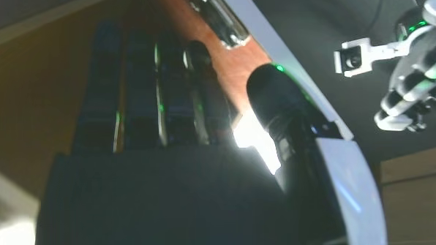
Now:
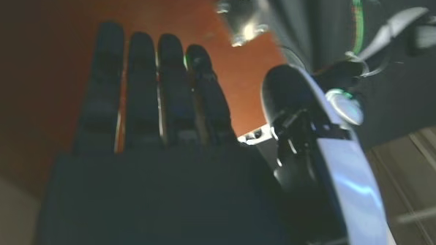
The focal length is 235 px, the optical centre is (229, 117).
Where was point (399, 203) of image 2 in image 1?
out of view
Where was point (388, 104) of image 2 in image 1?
out of view
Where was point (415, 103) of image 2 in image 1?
out of view
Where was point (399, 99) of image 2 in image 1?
out of view
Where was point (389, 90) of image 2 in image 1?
out of view
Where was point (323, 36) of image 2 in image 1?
out of view
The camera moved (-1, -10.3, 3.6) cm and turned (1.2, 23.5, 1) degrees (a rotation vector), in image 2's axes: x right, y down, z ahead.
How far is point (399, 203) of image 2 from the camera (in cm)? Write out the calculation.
In image 1: out of view, so can't triangulate
Depth by eye ≈ 163.4 cm
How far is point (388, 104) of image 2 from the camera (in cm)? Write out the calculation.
In image 1: out of view, so can't triangulate
Depth by eye ≈ 95.7 cm
